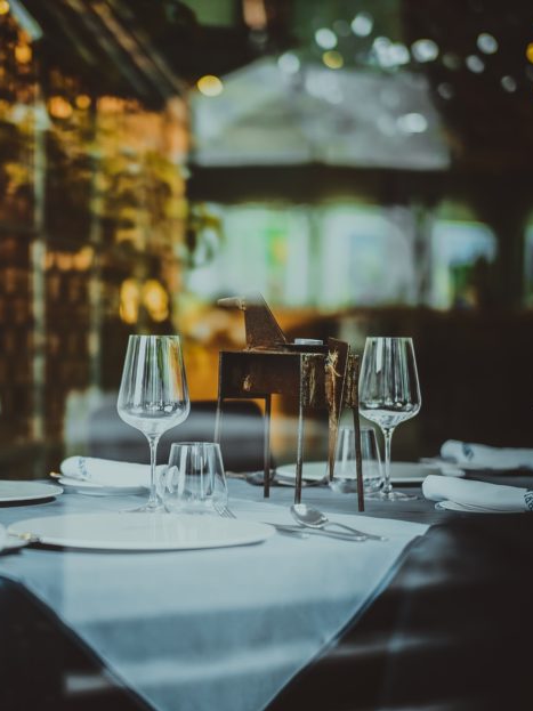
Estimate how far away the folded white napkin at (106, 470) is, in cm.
158.4
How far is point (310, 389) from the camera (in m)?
1.506
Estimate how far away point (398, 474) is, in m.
1.784
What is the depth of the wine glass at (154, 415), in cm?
136.1
